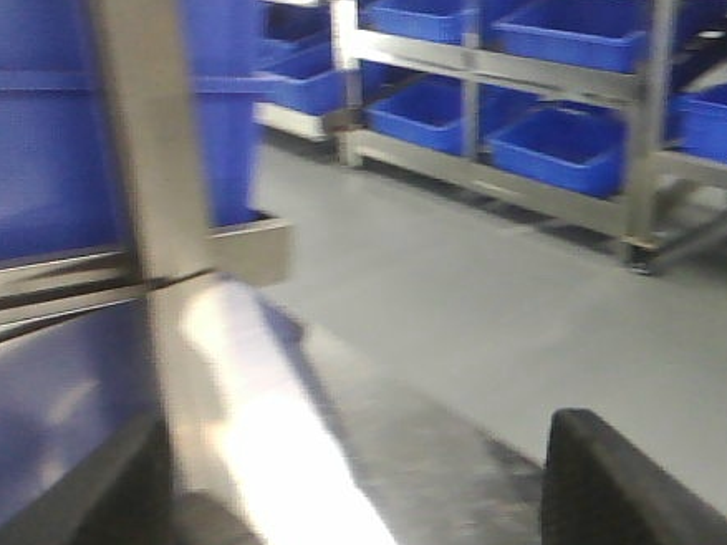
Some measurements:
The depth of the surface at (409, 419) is 20 in.
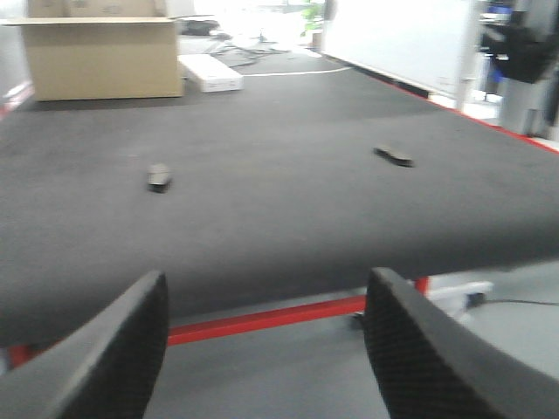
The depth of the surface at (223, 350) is 56 in.
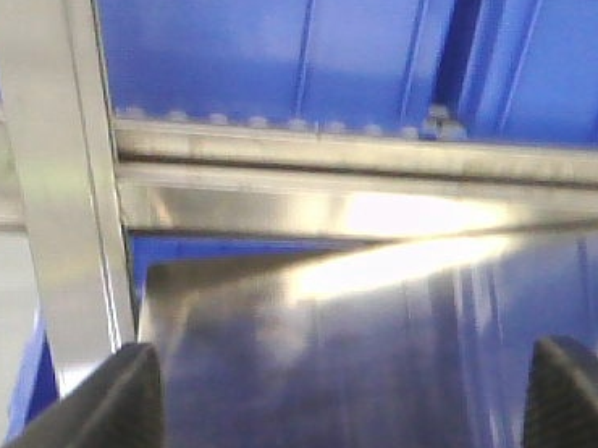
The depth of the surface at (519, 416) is 18 in.
